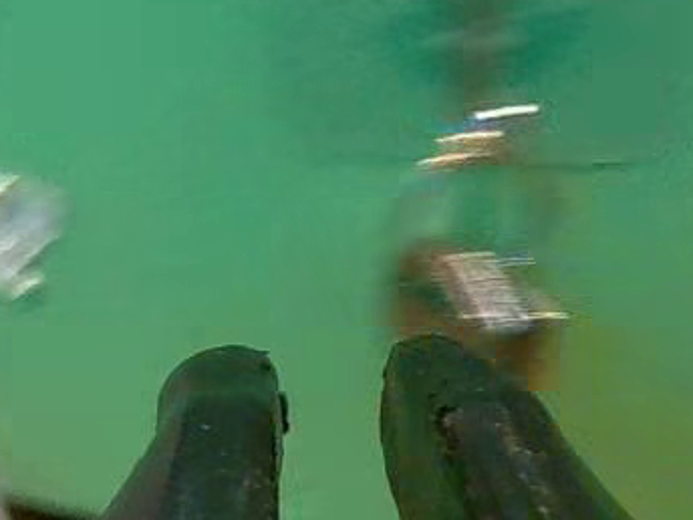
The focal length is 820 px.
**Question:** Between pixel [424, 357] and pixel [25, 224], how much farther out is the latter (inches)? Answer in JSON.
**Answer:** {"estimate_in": 1.7}

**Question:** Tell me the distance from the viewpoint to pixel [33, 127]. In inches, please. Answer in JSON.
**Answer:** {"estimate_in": 4.9}

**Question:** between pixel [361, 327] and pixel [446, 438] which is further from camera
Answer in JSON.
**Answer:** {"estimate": "pixel [361, 327]"}

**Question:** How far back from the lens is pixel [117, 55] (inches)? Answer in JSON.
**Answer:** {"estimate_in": 4.5}

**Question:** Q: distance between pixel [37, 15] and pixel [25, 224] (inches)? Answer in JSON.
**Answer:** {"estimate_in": 1.4}

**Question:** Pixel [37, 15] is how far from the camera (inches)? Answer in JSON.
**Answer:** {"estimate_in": 4.5}

